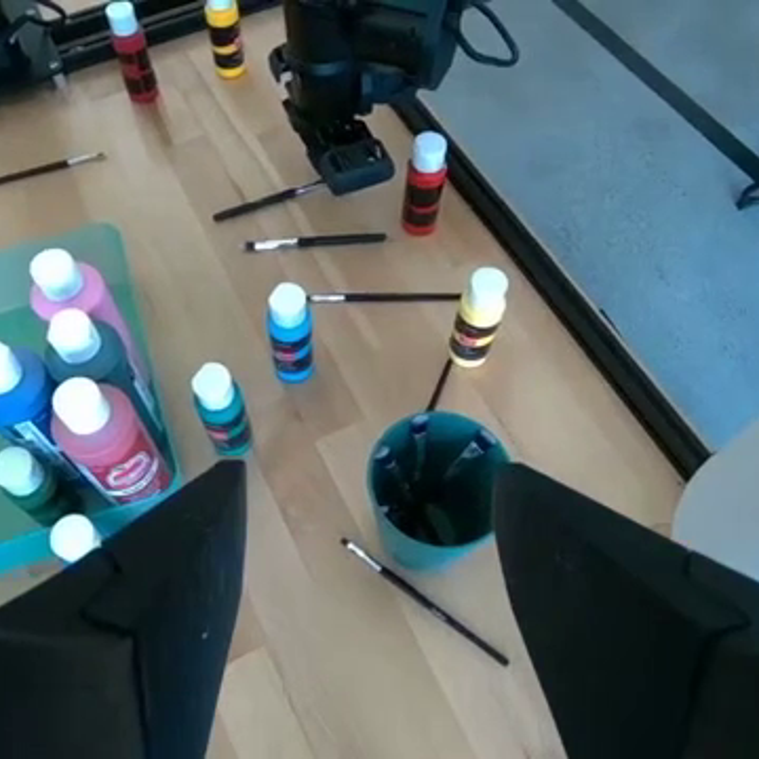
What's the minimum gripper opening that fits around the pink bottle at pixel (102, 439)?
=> around 4.3 cm
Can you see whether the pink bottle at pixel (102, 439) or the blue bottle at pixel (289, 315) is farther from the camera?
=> the blue bottle
